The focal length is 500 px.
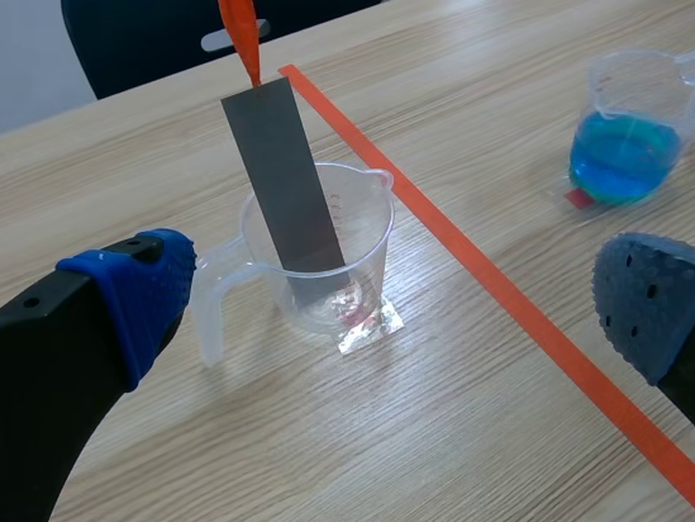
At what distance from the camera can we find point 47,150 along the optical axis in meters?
0.497

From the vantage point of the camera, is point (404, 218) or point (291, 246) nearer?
point (291, 246)

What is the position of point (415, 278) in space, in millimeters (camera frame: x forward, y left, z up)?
(373, -51, -13)

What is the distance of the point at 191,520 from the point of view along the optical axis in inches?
10.90

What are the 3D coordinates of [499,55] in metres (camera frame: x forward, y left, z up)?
(0.560, -0.172, 0.233)

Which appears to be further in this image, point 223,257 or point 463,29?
point 463,29

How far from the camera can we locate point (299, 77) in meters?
0.552

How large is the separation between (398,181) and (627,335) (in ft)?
1.143

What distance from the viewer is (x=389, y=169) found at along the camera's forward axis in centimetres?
45.0

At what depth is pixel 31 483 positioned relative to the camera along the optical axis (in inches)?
2.76

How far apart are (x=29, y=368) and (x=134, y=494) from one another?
0.261m

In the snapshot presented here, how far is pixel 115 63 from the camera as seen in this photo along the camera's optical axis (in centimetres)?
66.4

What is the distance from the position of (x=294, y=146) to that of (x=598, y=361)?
0.788 feet

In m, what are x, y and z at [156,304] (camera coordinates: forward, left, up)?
(0.098, 0.038, -0.009)

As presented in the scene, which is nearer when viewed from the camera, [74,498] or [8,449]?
[8,449]

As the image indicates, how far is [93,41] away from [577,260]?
633 millimetres

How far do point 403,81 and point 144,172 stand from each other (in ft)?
0.927

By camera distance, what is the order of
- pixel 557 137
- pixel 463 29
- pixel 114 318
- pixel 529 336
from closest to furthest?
pixel 114 318, pixel 529 336, pixel 557 137, pixel 463 29

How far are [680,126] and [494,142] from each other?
0.147 m

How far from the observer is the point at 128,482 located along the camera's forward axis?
291 millimetres

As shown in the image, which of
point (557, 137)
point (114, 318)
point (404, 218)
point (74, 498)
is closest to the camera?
point (114, 318)

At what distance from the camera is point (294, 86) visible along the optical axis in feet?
1.778

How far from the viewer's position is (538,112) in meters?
0.490
